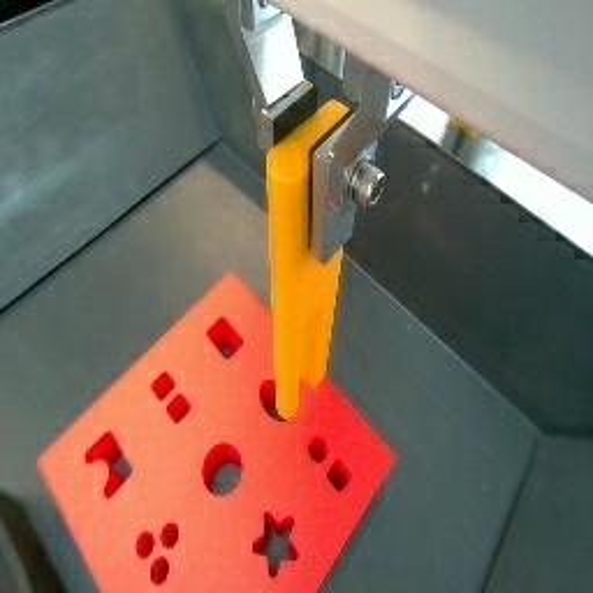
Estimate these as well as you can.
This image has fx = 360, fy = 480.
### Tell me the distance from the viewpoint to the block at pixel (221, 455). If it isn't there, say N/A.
Roughly 346 mm.

